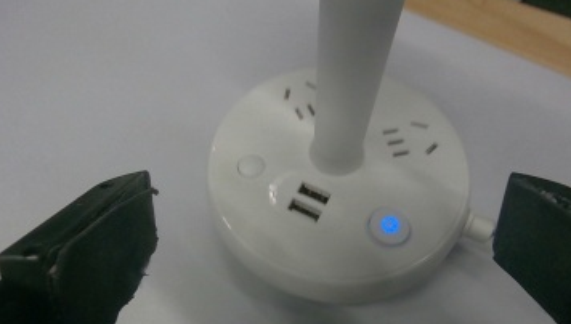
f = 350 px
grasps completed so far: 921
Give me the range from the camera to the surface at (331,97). ~118 millimetres.
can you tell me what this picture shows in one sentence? a round white power base with sockets, usb ports, a lit blue button and a white stem rising from it, seen between two dark gripper fingers.
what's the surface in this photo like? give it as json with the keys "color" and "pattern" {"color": "light grey", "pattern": "plain"}
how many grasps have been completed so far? 921 grasps
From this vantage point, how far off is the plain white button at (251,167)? ~152 millimetres.
